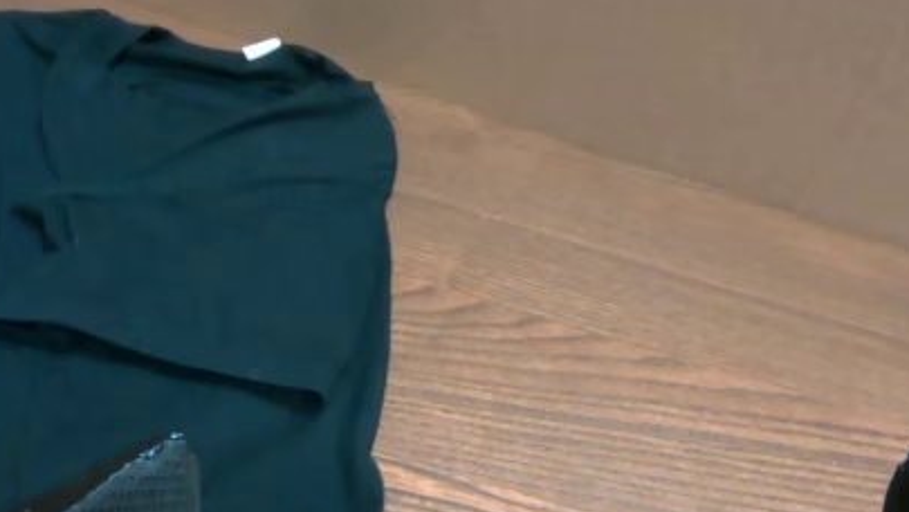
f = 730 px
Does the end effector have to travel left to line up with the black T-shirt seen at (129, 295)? yep
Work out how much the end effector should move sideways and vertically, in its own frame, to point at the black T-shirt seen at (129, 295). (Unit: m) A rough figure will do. 0.17 left, then 0.09 down
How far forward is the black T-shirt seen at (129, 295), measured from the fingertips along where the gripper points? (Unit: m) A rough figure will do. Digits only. 0.19
